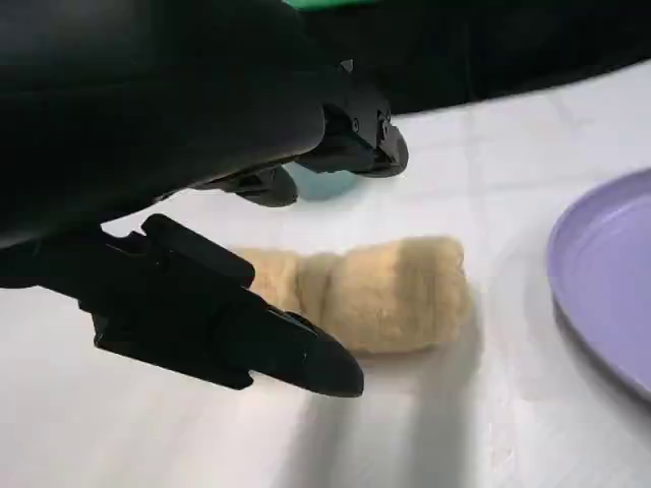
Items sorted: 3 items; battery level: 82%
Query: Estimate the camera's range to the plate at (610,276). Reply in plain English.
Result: The plate at (610,276) lies at roughly 0.224 meters from the camera.
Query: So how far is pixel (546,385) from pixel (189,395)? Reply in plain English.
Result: Going straight from pixel (546,385) to pixel (189,395) covers 0.207 meters.
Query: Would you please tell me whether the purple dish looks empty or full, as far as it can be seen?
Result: It looks empty
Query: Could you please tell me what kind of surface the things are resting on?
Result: They are resting on a white, smooth-looking surface.
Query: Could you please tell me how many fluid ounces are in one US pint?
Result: 16 fluid ounces
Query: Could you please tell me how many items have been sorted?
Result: 3 items
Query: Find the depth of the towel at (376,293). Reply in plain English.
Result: The camera is separated from the towel at (376,293) by 0.207 meters.
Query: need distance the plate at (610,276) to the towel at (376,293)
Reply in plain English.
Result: The straight-line distance between the plate at (610,276) and the towel at (376,293) is 0.136 meters.
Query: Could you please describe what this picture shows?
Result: A black robotic gripper is poised over a soft, tan bundle of fabric on a white surface, with part of a purple dish at the right.
